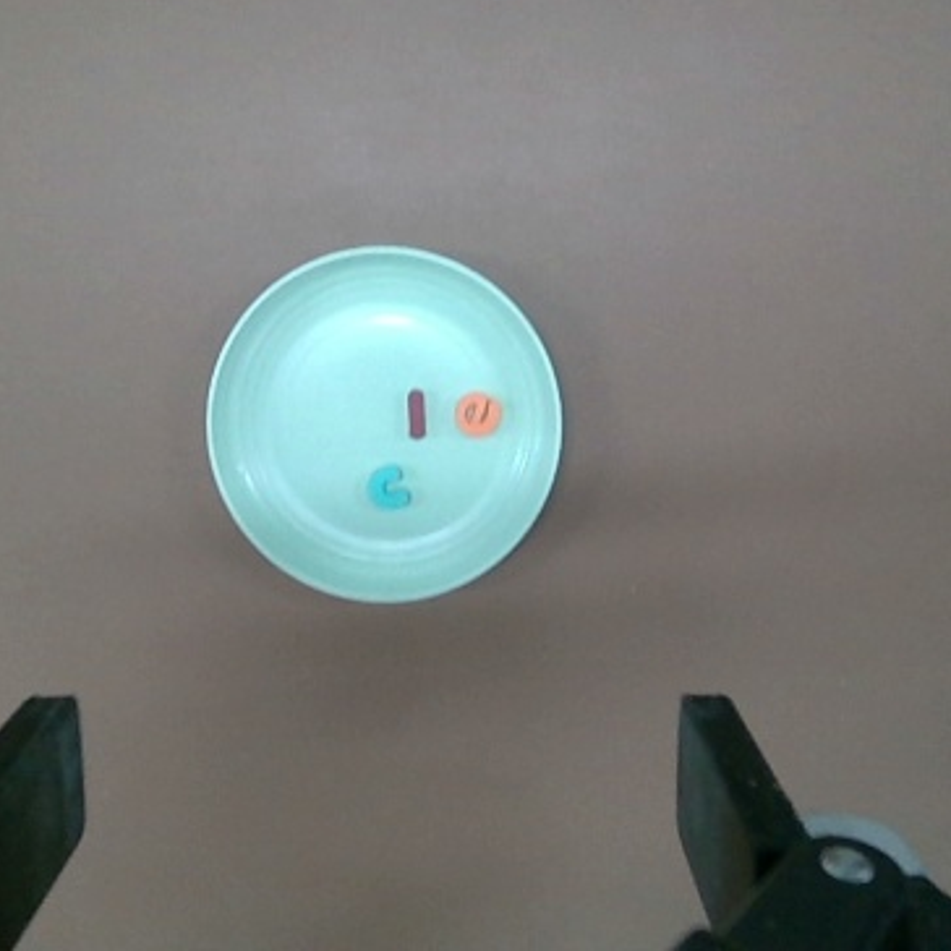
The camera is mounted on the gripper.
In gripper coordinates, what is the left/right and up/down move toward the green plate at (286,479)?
3.2 in left; 2.2 in down
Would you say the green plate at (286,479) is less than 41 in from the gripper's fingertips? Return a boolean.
true
